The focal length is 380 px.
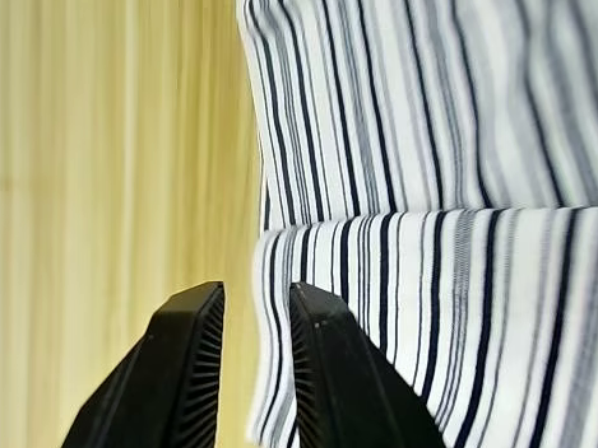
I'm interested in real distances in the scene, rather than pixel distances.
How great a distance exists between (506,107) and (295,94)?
0.348 feet

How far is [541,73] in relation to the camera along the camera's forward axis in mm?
144

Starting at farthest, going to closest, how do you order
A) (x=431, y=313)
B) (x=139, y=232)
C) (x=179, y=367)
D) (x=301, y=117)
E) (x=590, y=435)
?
(x=139, y=232)
(x=301, y=117)
(x=431, y=313)
(x=590, y=435)
(x=179, y=367)

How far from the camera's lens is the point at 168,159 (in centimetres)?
29.9

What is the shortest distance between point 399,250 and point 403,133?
5.0 cm

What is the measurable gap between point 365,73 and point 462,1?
44 millimetres

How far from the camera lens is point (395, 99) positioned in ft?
0.590

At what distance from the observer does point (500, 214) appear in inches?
5.77

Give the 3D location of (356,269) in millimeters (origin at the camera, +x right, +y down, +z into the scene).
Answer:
(27, 22, 182)

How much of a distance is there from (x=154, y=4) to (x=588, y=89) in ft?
0.996

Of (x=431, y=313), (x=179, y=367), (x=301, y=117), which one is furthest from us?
(x=301, y=117)

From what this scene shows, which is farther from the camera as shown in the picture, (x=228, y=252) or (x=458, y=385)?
(x=228, y=252)

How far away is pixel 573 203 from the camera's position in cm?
13.4

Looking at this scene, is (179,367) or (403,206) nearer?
(179,367)

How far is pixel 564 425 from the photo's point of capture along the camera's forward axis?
0.418 ft

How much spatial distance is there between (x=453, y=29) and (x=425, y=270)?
0.093m

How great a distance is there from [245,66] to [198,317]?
0.211 m

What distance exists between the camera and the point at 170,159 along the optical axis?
0.298 metres

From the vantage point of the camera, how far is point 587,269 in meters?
0.130

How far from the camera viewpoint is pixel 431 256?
0.527 ft

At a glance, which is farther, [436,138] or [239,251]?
[239,251]

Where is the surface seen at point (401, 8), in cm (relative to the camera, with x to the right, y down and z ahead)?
(4.2, -9.0, 18.1)

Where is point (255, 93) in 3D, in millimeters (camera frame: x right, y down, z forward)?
(-26, -77, 240)
